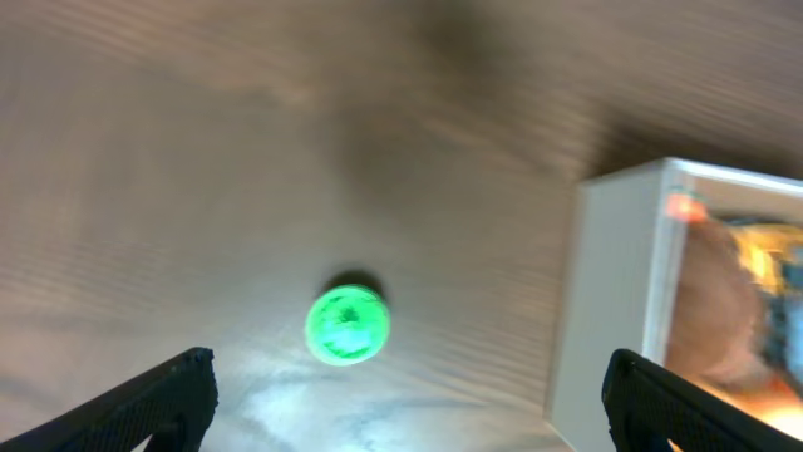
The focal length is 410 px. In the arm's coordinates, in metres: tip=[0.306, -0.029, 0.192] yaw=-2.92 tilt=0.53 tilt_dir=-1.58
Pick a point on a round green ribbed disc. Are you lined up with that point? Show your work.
Round green ribbed disc: pixel (349, 318)
Spot straight below the gripper: (367, 291)
Gap right in the image: about -0.011 m
Gap up in the image: about -0.018 m
Image right, in the arm's axes = (cos(yaw), sin(yaw)) = (cos(-2.92), sin(-2.92)) = (-0.976, -0.220)
Image up, in the arm's axes = (-sin(yaw), cos(yaw)) = (0.220, -0.976)
Move = gap right * image right + gap up * image up = -0.011 * (-0.976, -0.220) + (-0.018) * (0.220, -0.976) = (0.007, 0.020) m
Target = tip + move = (0.306, -0.029) + (0.007, 0.020) = (0.313, -0.009) m
Distance to move = sqrt(0.007^2 + 0.020^2) = 0.021 m
Lined up (within 0.02 m)? 0.021 >= 0.02, so no
